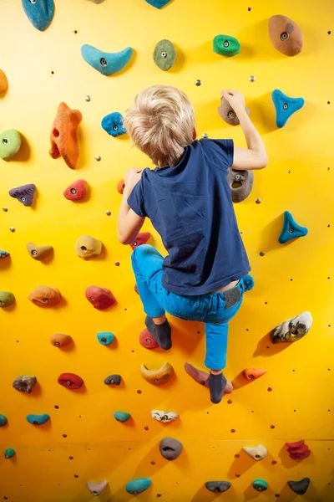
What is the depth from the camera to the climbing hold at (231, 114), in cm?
117.9
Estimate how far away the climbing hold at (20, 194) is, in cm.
132.9
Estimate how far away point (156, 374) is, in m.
1.464
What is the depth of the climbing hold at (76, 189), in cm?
129.7
